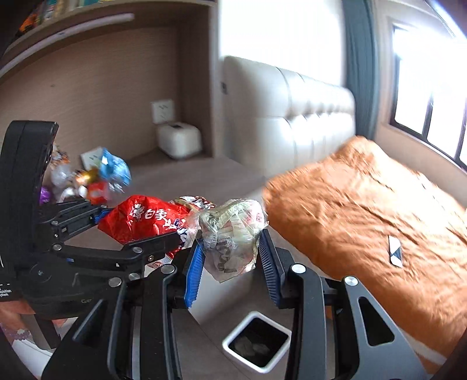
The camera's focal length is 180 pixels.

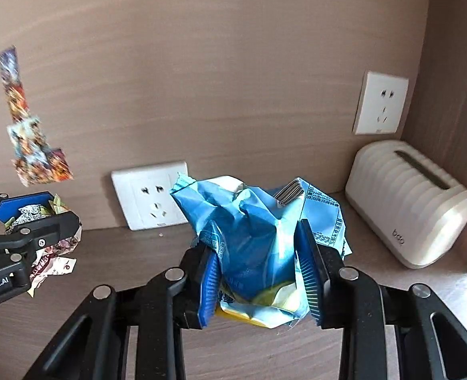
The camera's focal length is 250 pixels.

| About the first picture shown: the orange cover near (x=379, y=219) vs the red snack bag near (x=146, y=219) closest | the red snack bag |
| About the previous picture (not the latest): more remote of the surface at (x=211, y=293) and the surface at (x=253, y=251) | the surface at (x=211, y=293) |
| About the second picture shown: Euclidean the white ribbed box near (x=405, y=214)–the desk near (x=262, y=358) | 209 mm |
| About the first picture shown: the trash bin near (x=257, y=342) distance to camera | 628 mm |
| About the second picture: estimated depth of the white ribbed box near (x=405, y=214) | 223 mm |
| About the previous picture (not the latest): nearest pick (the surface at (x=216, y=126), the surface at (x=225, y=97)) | the surface at (x=216, y=126) |
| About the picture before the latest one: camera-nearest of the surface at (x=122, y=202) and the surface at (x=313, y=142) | the surface at (x=122, y=202) |
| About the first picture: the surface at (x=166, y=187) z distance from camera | 419 mm |
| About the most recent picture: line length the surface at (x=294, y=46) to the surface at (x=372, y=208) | 216 mm |
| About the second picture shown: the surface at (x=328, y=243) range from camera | 117 mm |
